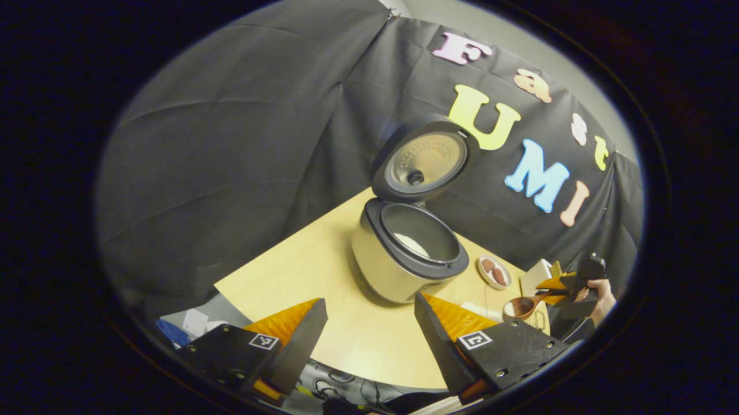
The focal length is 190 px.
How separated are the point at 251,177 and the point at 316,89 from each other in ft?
1.846

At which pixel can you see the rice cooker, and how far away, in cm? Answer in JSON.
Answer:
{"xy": [404, 259], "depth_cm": 33.0}

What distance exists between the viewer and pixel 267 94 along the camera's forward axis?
0.504m

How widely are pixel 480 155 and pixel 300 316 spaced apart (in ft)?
3.199

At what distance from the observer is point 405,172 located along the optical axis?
446 millimetres

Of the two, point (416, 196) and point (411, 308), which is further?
point (416, 196)

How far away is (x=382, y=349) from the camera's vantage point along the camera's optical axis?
0.282 m

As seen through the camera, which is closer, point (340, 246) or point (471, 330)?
point (471, 330)

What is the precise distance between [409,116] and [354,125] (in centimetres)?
29.3

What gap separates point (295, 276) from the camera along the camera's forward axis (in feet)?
1.280

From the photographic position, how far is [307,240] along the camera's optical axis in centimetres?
52.0

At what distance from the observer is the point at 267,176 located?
0.763 metres

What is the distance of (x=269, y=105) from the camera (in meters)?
0.546

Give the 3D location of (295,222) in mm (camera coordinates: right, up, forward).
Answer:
(-475, -84, 1117)

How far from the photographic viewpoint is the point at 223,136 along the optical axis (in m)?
0.465

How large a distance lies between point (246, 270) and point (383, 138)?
86.9 cm

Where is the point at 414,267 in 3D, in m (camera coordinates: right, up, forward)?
(0.085, -0.120, 0.321)

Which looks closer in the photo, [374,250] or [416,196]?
[374,250]
